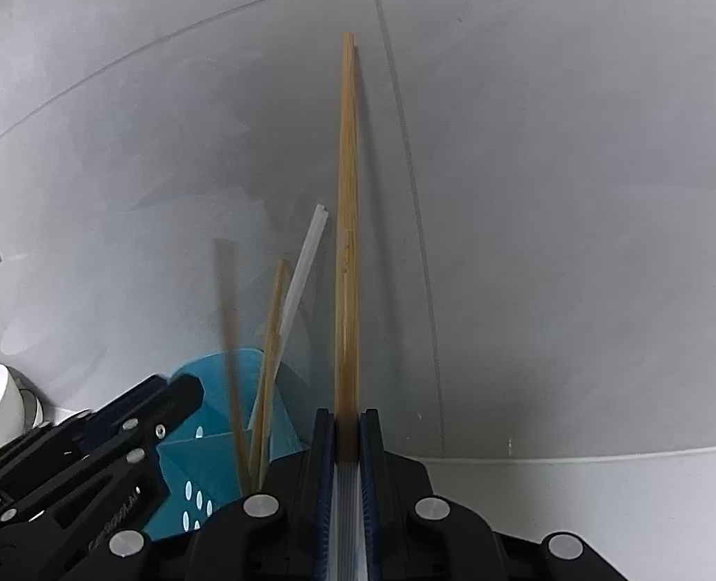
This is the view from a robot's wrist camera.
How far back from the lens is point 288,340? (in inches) Around 10.9 in.
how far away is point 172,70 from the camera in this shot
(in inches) Around 7.0 in.
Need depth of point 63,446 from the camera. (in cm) Around 14.9 cm.
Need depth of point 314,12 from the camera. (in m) Around 0.153 m.
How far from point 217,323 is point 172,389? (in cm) Around 11.3 cm.
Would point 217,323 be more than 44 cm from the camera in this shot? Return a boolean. False
